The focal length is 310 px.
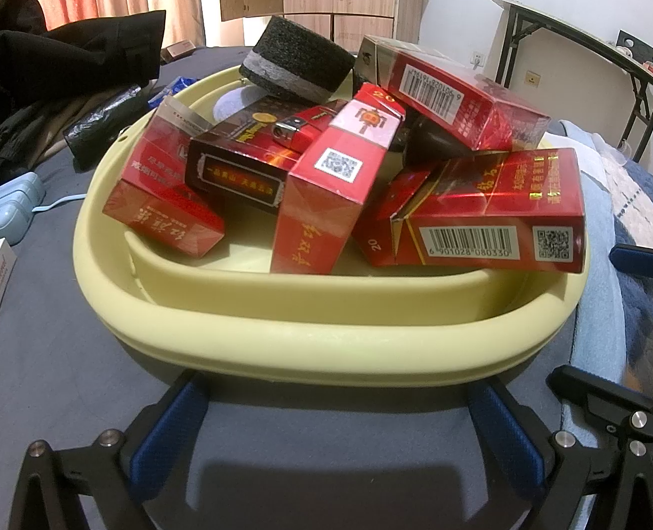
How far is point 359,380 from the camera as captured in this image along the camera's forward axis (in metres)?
0.072

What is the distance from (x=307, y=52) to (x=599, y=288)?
217 mm

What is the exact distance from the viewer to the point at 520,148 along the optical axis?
103mm

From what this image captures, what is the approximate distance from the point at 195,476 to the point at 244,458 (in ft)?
0.067

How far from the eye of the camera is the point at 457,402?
0.331ft

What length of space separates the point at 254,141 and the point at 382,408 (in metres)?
0.112

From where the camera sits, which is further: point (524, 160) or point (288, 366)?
point (524, 160)

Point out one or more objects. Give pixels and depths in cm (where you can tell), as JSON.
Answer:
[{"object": "red packs", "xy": [319, 206], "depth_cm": 8.6}, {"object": "yellow basin", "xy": [340, 347], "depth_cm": 6.9}, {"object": "blue case", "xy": [3, 209]}, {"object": "grey sheet", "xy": [65, 356]}, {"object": "dark foam block", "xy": [298, 64], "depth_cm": 15.3}]

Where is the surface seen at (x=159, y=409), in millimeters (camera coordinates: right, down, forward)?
(-52, 43, 76)

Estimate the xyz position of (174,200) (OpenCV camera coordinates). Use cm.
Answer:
(-6.0, -2.7, 11.0)

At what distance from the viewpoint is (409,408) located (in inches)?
3.94

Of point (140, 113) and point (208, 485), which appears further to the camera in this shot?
point (140, 113)

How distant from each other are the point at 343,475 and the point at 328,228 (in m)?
0.081

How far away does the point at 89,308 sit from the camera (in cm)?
11.8

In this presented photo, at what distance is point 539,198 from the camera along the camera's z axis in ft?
0.242

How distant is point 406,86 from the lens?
0.113 meters

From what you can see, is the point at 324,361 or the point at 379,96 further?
the point at 379,96

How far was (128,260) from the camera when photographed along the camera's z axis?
4.46 inches
